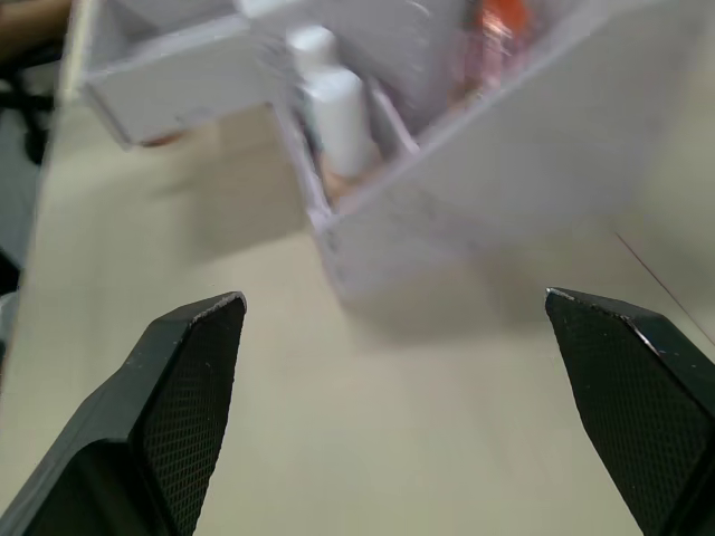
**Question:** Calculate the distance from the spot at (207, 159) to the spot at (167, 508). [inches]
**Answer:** 13.4 in

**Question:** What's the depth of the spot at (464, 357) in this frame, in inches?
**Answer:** 9.2 in

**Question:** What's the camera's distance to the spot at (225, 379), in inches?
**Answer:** 3.3 in

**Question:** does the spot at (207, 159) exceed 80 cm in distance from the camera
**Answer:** No

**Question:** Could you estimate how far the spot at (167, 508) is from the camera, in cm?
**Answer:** 6.2 cm

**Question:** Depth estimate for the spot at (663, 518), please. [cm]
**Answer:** 6.4 cm

